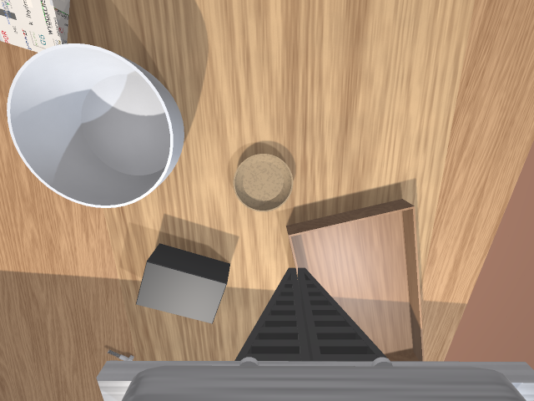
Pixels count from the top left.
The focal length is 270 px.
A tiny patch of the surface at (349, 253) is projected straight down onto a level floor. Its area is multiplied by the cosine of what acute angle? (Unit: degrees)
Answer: 0°
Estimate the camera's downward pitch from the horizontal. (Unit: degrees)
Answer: 72°
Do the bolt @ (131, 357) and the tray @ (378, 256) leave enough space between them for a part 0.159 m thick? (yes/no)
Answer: Yes
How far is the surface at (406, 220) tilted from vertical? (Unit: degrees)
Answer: 2°
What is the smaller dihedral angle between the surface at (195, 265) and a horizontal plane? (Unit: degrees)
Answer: 90°
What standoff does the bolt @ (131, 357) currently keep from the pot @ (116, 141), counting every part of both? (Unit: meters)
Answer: 0.230 m
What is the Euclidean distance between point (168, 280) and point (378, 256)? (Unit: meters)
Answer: 0.241 m
